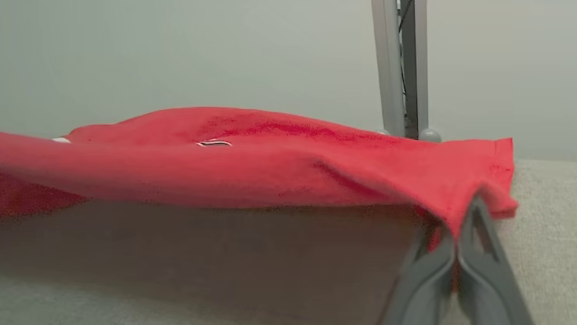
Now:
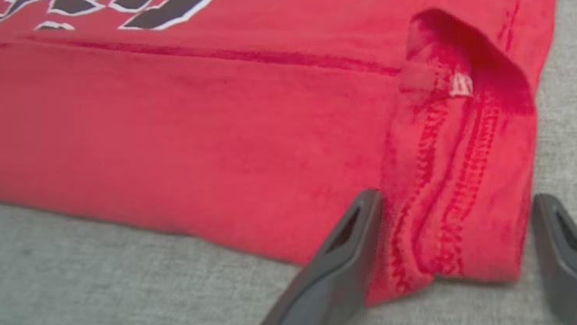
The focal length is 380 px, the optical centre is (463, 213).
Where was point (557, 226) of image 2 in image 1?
moved
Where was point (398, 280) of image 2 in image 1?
moved
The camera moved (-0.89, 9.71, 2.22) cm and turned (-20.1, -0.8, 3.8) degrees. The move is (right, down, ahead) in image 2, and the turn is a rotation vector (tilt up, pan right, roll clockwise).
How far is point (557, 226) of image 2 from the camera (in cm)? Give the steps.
In image 1: it moved, so can't triangulate
Estimated depth: about 9.2 cm
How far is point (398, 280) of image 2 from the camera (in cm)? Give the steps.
In image 1: it moved, so can't triangulate
Estimated depth: about 9.2 cm
